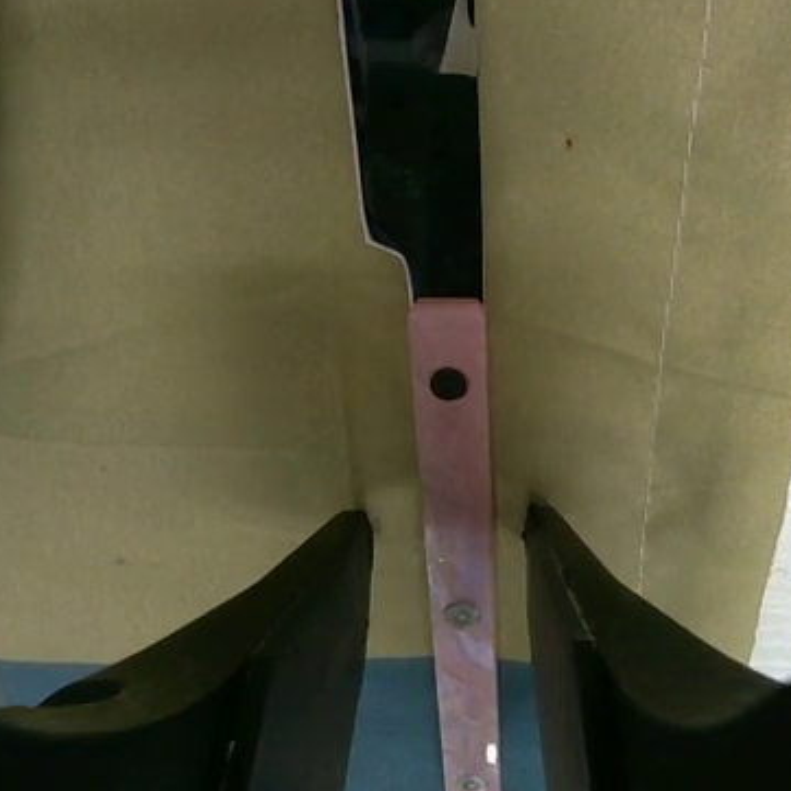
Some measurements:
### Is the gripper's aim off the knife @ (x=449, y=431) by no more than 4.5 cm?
Yes.

